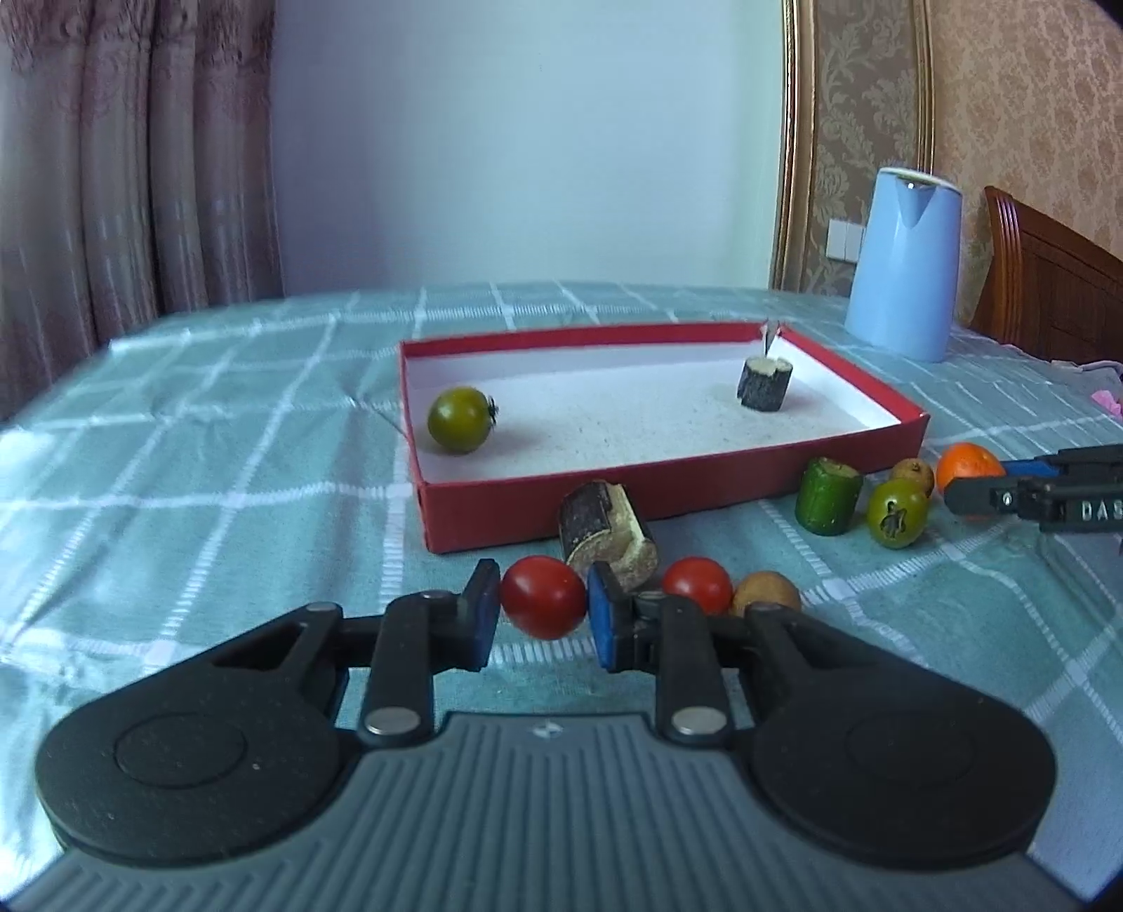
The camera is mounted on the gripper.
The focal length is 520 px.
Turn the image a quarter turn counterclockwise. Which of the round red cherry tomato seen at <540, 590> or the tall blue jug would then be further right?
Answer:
The round red cherry tomato.
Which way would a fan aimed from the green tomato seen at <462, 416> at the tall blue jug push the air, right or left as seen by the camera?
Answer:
Right.
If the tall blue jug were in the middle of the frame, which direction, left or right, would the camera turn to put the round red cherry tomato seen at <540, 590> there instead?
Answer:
Left.
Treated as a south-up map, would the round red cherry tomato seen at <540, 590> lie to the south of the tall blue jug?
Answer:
No.
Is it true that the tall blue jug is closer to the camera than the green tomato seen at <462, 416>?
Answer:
No.
